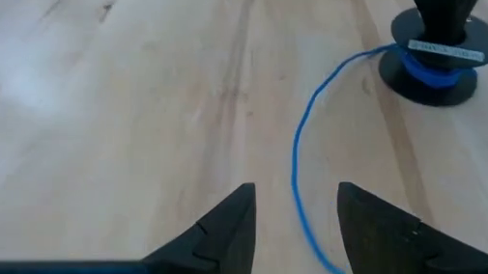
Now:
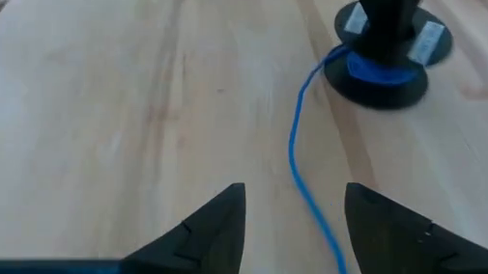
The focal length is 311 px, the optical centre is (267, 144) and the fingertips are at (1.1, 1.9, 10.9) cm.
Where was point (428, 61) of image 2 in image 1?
[478, 64]
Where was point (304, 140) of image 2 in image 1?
[353, 126]
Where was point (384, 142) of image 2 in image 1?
[430, 135]
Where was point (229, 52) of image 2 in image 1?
[290, 47]
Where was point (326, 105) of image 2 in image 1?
[374, 95]
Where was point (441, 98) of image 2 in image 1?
[487, 97]
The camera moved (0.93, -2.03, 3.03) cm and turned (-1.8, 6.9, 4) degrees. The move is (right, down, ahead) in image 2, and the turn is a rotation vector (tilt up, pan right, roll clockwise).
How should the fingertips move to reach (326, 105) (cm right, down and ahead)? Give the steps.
In image 1: (374, 95)
Lens distortion: small
Corrected for the turn = (374, 95) rotated by (1.8, -6.9, -4) degrees = (330, 81)
Parallax in y = 81 - 105 = -24 px
Pixels from centre = 81 - 144 = -63 px
Depth = (focal length · move down - pixels from centre · move ahead) / parallax = (311 · (-2.03) - (-63) · 3.03) / (-24) = (-631.33 - (-190.89)) / (-24) = -440.44 / (-24) = 18.4 cm
Right of the camera = (x - centre x) · depth / focal length = (326 - 267) · 18.4 / 311 = 3.5 cm
Down from the camera = (y - centre y) · depth / focal length = (105 - 144) · 18.4 / 311 = -2.3 cm
Offset = (right, down, depth) - fingertips = (3.5, -2.3, 18.4) - (1.1, 1.9, 10.9) = (2.4, -4.2, 7.5) cm
Between the fingers? no
